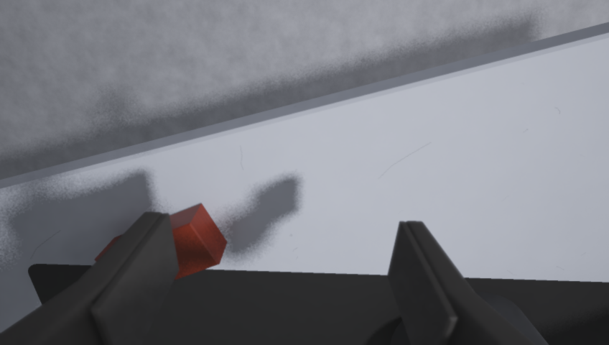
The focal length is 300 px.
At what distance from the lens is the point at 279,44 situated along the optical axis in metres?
0.84

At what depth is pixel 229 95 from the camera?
89.8 centimetres

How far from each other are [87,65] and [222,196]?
95.0 centimetres

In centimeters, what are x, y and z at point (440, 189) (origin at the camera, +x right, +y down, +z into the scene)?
(8.1, 1.0, 17.7)

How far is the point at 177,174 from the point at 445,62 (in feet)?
2.99

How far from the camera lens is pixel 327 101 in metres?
0.16

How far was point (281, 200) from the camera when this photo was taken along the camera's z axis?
0.18 meters

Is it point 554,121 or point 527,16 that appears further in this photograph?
point 527,16

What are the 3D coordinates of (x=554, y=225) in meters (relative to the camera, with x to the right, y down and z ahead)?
(0.160, 0.034, 0.189)

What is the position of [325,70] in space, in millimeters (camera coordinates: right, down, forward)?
(63, -300, 872)

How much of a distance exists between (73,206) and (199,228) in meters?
0.08

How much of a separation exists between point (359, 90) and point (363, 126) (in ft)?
0.07

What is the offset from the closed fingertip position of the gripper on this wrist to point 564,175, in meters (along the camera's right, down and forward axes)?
(0.160, -0.023, 0.076)

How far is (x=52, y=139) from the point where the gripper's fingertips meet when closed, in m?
1.17

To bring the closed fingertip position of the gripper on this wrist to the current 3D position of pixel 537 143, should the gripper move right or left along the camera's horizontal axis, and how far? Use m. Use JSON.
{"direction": "right", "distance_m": 0.137}

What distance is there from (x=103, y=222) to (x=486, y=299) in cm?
25.9

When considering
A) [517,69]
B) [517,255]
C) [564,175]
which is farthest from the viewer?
[517,255]

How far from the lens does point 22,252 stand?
191 millimetres

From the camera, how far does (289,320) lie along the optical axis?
22.1 cm

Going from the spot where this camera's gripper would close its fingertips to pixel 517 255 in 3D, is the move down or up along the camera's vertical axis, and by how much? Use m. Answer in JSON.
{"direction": "down", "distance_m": 0.031}

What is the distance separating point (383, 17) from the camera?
816mm

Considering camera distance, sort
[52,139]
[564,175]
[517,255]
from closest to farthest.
[564,175]
[517,255]
[52,139]

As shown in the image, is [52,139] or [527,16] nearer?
[527,16]

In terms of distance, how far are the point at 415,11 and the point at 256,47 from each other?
1.483 ft

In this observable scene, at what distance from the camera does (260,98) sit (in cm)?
90.3

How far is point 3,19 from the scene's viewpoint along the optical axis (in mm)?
802
